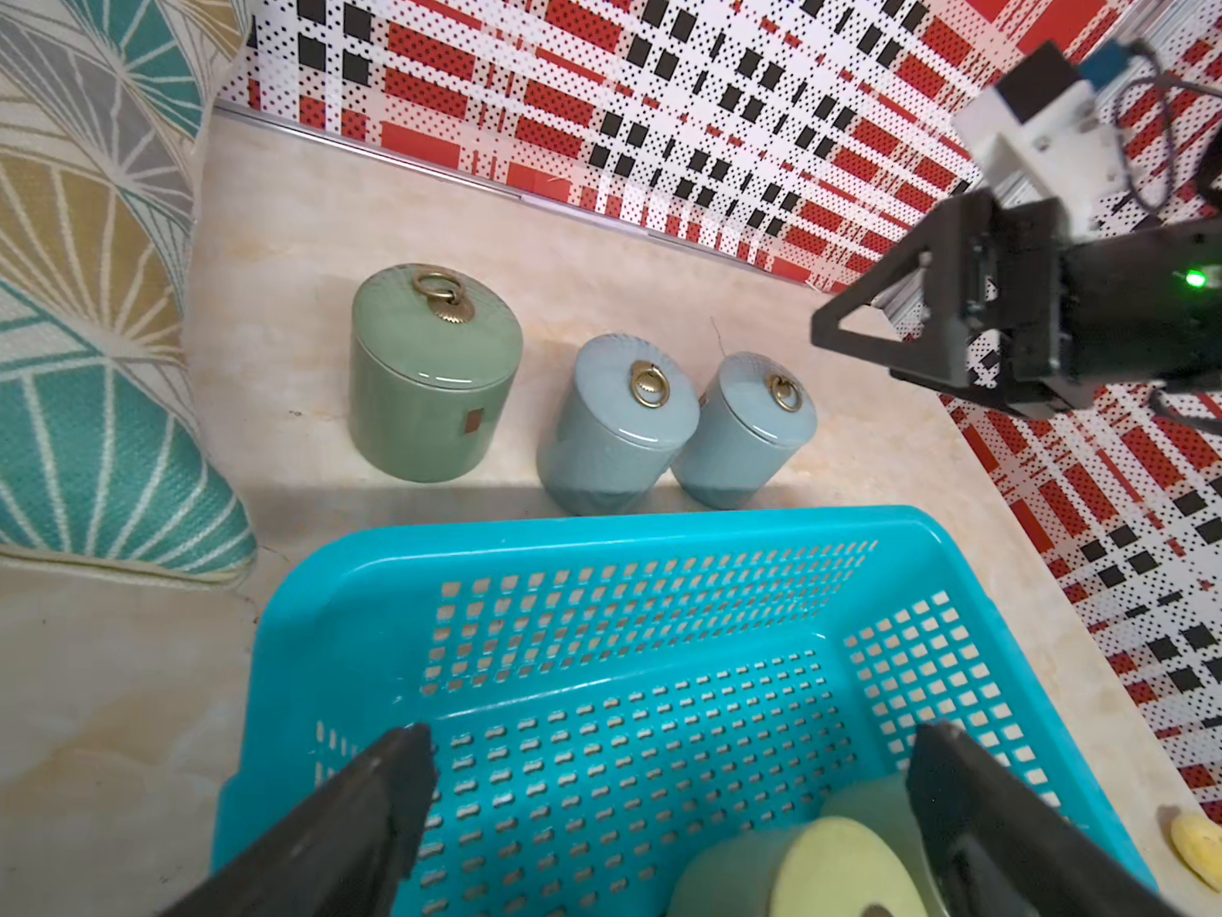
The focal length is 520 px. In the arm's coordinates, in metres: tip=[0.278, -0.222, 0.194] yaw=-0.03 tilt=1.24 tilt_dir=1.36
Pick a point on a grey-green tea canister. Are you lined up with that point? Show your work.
Grey-green tea canister: at (437, 333)
Spot straight below the gripper: (464, 865)
Offset right in the image: about -0.078 m
Offset up in the image: about 0.185 m
Image right, in the arm's axes = (cos(yaw), sin(yaw)) = (cos(-0.03), sin(-0.03)) = (1.000, -0.030)
Image up, in the arm's axes = (-sin(yaw), cos(yaw)) = (0.030, 1.000)
Move = offset right * image right + offset up * image up = -0.078 * (1.000, -0.030) + 0.185 * (0.030, 1.000) = (-0.072, 0.187) m
Target = tip + move = (0.278, -0.222) + (-0.072, 0.187) = (0.206, -0.035) m
Distance to move = sqrt((-0.072)^2 + 0.187^2) = 0.200 m
Lined up (within 0.02 m)? 0.200 >= 0.02, so no
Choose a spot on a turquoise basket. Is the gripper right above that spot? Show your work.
Turquoise basket: at (653, 674)
Spot straight below the gripper: (464, 865)
Offset right in the image: about 0.085 m
Offset up in the image: about 0.089 m
Image right, in the arm's axes = (cos(yaw), sin(yaw)) = (cos(-0.03), sin(-0.03)) = (1.000, -0.030)
Image up, in the arm's axes = (-sin(yaw), cos(yaw)) = (0.030, 1.000)
Move = offset right * image right + offset up * image up = 0.085 * (1.000, -0.030) + 0.089 * (0.030, 1.000) = (0.088, 0.086) m
Target = tip + move = (0.278, -0.222) + (0.088, 0.086) = (0.366, -0.136) m
Distance to move = sqrt(0.088^2 + 0.086^2) = 0.123 m
Lined up (within 0.02 m)? 0.123 >= 0.02, so no
